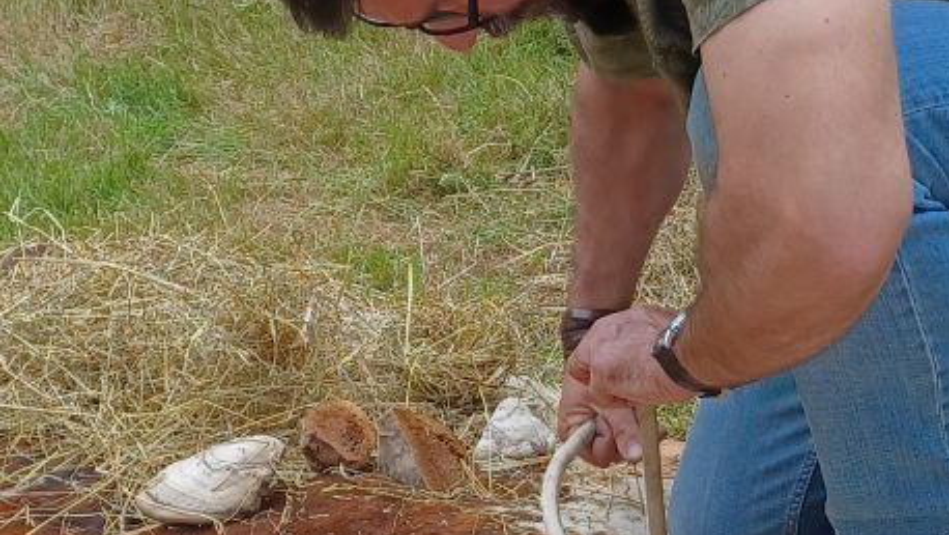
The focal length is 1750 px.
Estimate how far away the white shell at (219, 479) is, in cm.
250.2
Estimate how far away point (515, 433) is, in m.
2.71
